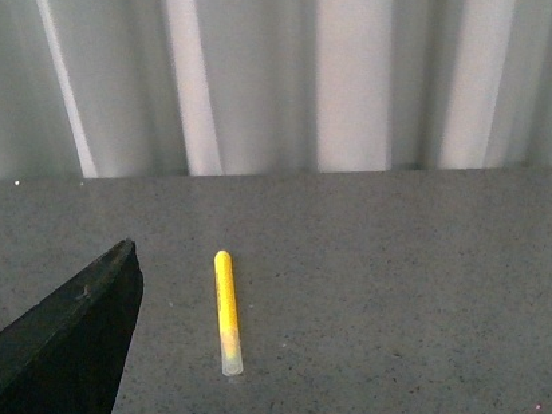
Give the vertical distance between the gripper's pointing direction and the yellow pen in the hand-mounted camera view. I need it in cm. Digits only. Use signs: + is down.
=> 28.4
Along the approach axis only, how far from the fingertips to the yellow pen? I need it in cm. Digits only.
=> 25.1
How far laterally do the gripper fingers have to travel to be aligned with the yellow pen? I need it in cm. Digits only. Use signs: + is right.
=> -7.7
